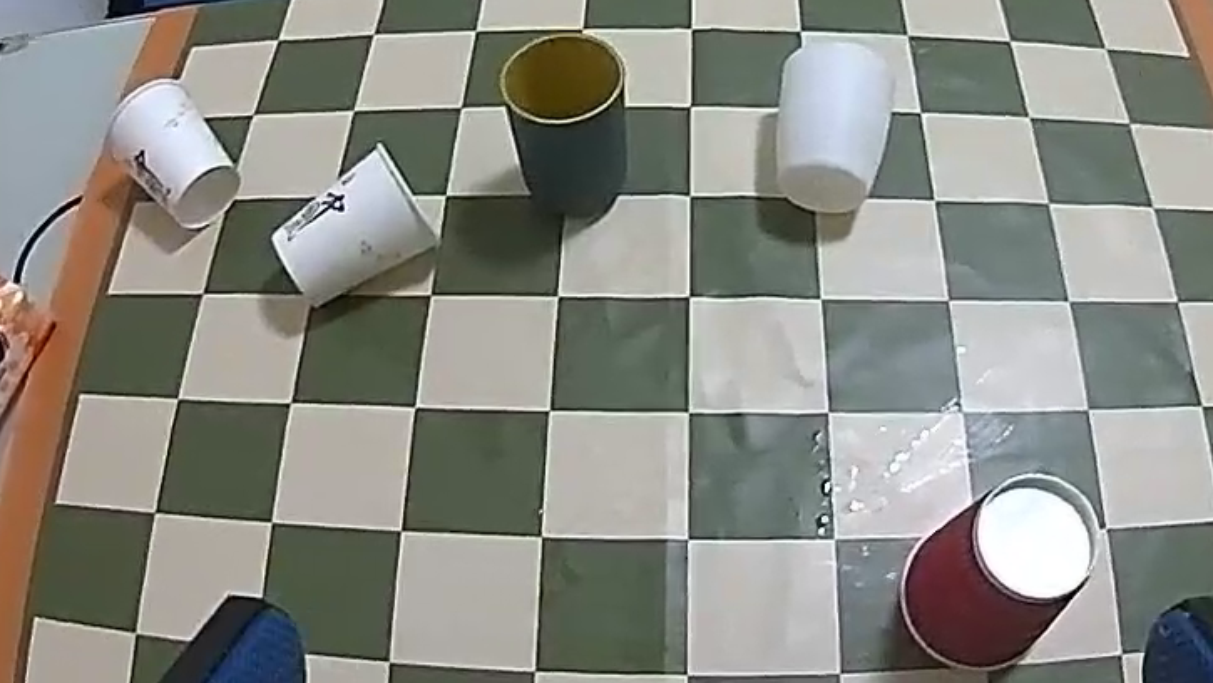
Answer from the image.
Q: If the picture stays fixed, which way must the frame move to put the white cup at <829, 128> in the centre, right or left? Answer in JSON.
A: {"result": "right"}
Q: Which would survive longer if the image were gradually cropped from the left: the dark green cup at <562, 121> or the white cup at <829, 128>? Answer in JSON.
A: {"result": "the white cup"}
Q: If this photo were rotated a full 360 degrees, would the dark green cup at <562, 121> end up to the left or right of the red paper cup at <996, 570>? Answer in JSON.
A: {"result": "left"}
